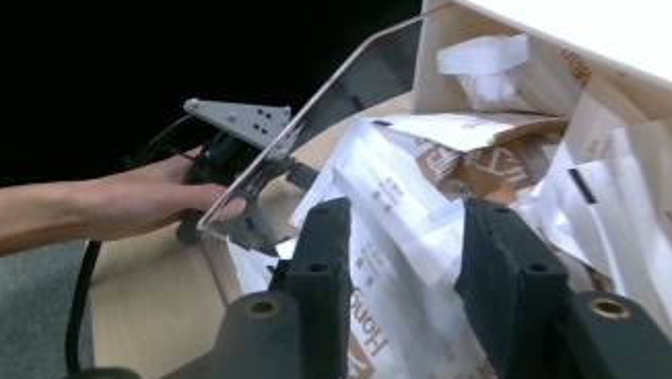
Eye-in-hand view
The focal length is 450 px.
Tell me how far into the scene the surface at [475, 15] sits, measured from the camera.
The depth is 161 mm.
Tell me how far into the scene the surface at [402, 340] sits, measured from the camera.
The depth is 120 mm.
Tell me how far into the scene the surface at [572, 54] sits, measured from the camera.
The depth is 138 mm.
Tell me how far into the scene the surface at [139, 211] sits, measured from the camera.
The depth is 366 mm.
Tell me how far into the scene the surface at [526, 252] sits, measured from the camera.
The depth is 75 mm.
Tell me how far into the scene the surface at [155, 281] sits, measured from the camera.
The depth is 430 mm.
